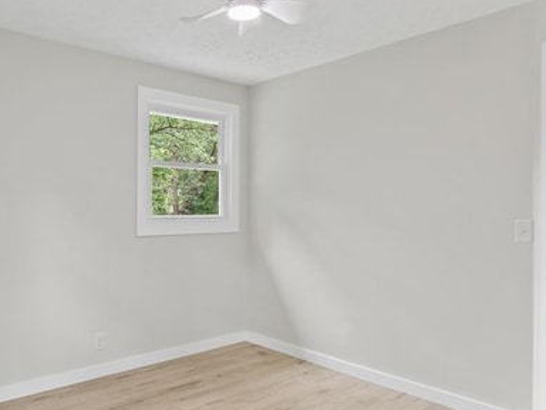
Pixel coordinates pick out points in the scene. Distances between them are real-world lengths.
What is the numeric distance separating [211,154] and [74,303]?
1909mm

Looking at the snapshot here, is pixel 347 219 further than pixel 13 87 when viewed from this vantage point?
Yes

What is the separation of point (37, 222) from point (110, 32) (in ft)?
4.69

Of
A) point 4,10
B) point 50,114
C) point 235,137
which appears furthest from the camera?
point 235,137

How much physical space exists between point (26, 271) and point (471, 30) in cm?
338

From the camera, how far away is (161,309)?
399 cm

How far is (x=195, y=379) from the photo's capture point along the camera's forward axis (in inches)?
142

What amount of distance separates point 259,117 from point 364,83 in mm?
1193

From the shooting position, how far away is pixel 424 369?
3.42m

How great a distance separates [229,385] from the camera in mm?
3531

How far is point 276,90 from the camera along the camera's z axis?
4.47 meters

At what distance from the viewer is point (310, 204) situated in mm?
4179

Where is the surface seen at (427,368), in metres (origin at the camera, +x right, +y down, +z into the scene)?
(1.05, 1.13, 3.40)

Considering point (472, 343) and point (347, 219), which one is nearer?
point (472, 343)

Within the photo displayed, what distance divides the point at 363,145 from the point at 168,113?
1.70m

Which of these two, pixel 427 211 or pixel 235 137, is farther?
pixel 235 137

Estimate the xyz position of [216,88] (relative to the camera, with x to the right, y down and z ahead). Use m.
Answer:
(-0.54, -1.10, 4.46)

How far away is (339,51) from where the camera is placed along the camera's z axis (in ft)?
12.3

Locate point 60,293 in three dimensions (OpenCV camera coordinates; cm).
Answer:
(-156, 65, 334)

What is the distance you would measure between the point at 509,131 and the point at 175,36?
2242 mm

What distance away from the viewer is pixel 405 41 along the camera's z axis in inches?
139

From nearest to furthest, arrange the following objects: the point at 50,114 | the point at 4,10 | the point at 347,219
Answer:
the point at 4,10
the point at 50,114
the point at 347,219

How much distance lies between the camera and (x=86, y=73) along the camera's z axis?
3500 millimetres
